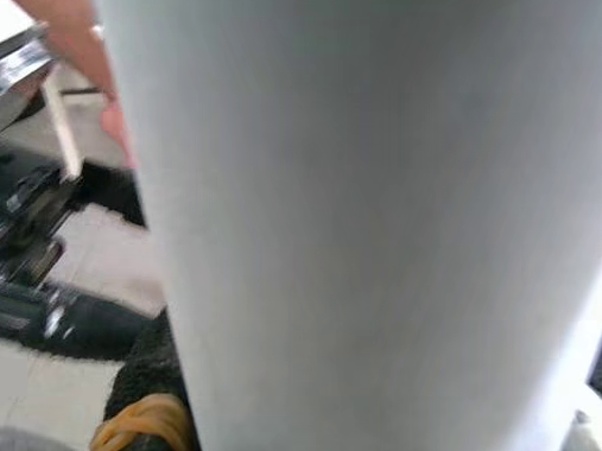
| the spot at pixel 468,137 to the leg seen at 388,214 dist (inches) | 0.4 |
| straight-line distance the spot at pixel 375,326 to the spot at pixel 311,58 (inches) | 1.0 |
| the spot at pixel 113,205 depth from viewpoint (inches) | 8.4 |
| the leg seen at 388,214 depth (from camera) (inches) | 1.7 |
